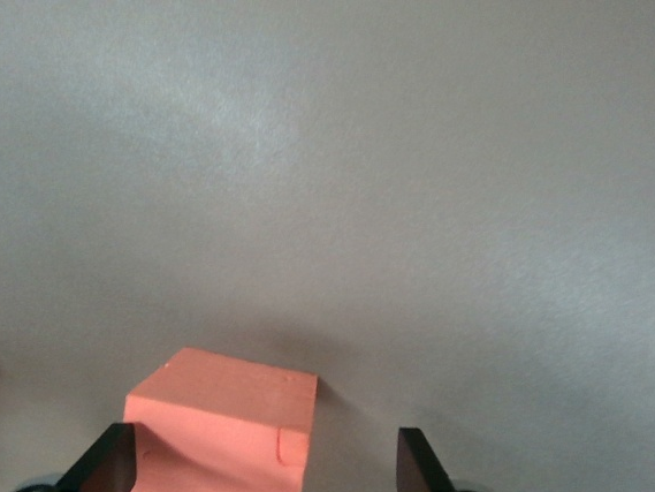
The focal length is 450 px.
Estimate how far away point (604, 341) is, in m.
0.184
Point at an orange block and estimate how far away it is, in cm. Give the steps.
Pixel: (223, 429)
Opposite edges: (137, 449), (304, 468)
Apparent size = √((304 − 137)² + (468 − 449)²) = 168 px
Physical size ≈ 5.5 cm
Depth = focal length × physical size / apparent size = 450 × 5.5 / 168 = 14.7 cm
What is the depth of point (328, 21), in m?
0.180
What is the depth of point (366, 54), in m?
0.180
